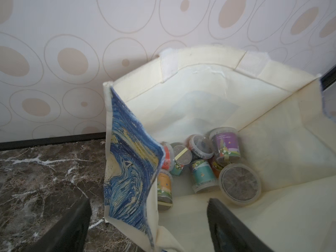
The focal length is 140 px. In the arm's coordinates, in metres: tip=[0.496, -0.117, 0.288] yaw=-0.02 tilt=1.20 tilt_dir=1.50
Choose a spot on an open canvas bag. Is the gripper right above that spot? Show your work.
Open canvas bag: pixel (199, 105)
Spot straight below the gripper: (131, 242)
Error right in the image: about 0.121 m
Error up in the image: about 0.205 m
Image right, in the arm's axes = (cos(yaw), sin(yaw)) = (cos(-0.02), sin(-0.02)) = (1.000, -0.020)
Image up, in the arm's axes = (-sin(yaw), cos(yaw)) = (0.020, 1.000)
Move = error right * image right + error up * image up = 0.121 * (1.000, -0.020) + 0.205 * (0.020, 1.000) = (0.125, 0.203) m
New position = tip + move = (0.496, -0.117) + (0.125, 0.203) = (0.621, 0.086) m
Length of the move = sqrt(0.125^2 + 0.203^2) = 0.238 m
Lined up (within 0.02 m)? 0.238 >= 0.02, so no
